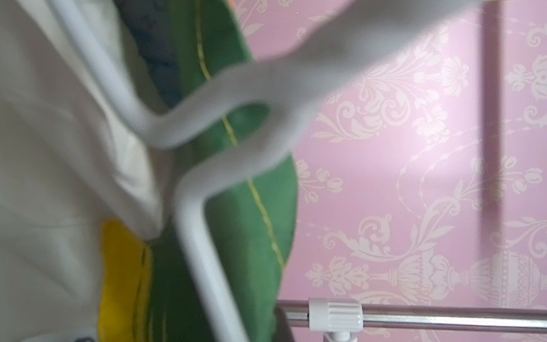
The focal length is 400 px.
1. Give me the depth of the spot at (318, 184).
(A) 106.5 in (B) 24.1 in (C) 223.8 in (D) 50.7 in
B
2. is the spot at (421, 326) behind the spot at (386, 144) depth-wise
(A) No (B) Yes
A
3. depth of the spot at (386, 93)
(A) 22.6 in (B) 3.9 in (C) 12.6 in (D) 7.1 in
A
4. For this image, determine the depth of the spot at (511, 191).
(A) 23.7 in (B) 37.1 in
A
